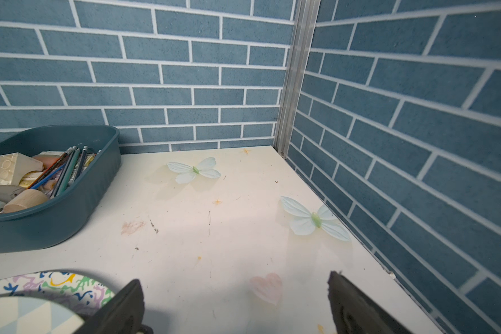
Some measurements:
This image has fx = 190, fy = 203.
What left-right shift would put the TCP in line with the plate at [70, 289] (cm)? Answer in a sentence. That's 16.5 centimeters to the left.
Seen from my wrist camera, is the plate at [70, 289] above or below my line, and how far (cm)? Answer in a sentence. Go 9.3 centimeters down.
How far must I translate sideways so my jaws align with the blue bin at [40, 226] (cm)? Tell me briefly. 21.8 centimeters to the left, more or less.
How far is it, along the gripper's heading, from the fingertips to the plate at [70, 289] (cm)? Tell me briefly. About 6.0 centimeters, forward only.
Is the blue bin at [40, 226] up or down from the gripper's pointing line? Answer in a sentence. It's down.
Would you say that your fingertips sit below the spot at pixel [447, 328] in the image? No.
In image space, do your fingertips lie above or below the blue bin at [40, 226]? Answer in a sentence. In the camera image, the fingertips are below the blue bin at [40, 226].
